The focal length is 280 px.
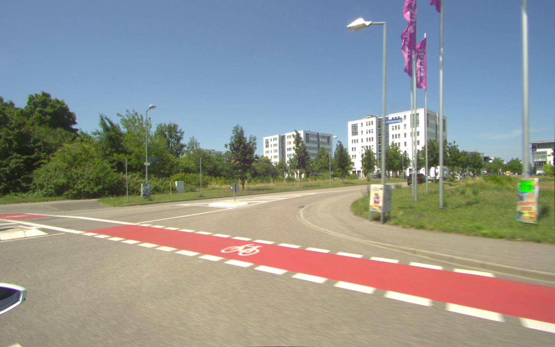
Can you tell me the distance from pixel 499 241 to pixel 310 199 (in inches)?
537

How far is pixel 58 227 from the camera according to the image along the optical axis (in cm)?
945

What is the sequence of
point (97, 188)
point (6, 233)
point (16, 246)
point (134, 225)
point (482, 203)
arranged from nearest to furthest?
point (16, 246), point (6, 233), point (134, 225), point (482, 203), point (97, 188)

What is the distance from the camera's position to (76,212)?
47.9 ft

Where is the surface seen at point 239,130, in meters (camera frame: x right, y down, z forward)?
(-4.03, -4.88, 29.74)

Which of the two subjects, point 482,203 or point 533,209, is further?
point 482,203

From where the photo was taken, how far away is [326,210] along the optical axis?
42.0 feet

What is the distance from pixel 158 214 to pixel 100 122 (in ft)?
73.8

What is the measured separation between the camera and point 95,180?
23.9m

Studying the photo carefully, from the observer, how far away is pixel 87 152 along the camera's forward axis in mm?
27316

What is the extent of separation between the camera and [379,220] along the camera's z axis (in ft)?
32.1

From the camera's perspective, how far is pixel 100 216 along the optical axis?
12.1 metres

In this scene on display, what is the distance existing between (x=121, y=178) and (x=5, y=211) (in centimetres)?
1044

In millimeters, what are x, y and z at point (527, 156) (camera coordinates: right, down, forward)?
(6939, -594, 7894)

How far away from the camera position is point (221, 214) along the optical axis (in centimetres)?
1229

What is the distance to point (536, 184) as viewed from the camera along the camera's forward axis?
7751 millimetres

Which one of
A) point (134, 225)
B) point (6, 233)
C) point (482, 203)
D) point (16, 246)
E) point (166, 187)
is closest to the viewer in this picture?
point (16, 246)

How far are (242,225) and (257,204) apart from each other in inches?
294

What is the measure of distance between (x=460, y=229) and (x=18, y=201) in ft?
89.3

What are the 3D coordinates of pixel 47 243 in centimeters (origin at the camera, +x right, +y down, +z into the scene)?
(-550, 150, 678)

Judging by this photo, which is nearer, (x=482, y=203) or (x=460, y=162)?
(x=482, y=203)

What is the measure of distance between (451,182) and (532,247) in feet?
135

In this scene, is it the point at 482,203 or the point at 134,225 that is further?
the point at 482,203
